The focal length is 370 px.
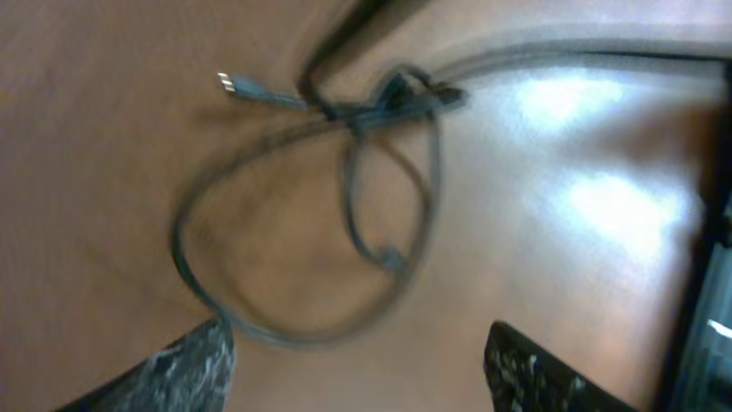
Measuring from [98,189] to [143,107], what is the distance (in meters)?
0.061

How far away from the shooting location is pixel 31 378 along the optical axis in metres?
0.223

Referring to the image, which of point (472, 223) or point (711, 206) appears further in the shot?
point (711, 206)

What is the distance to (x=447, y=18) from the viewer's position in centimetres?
28.7

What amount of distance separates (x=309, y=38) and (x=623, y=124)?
10.34 inches

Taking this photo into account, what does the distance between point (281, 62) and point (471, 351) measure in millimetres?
248

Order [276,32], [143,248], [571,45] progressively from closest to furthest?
[143,248], [276,32], [571,45]

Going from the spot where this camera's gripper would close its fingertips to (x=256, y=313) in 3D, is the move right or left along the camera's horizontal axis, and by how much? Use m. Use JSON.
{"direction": "left", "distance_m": 0.073}

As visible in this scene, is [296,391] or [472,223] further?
[472,223]

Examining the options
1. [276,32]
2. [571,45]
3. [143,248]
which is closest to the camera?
[143,248]

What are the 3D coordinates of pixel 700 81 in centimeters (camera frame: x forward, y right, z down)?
(32.1, 29.1, -10.9)

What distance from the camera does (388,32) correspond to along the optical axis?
278 millimetres

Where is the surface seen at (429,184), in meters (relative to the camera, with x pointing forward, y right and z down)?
(0.273, 0.045, -0.016)

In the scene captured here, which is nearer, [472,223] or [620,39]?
[472,223]

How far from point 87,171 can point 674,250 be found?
44.2cm

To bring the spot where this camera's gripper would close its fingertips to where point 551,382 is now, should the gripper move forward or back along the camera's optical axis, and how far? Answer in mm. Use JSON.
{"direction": "back", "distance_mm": 28}

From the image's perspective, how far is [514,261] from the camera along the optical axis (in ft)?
0.913

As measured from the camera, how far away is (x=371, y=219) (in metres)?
0.264

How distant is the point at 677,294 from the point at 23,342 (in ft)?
1.535

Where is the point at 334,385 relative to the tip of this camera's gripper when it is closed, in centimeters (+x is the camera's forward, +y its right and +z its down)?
(15.5, -2.1, 8.7)

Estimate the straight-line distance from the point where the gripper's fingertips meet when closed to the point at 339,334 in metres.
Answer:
0.168

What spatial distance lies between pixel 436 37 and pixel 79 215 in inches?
10.91

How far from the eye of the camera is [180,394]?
7.1cm

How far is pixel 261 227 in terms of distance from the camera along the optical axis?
0.251m

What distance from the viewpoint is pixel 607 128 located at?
0.302m

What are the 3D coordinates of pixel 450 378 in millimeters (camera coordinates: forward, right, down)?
(263, 59, 122)

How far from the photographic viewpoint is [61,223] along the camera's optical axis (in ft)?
0.762
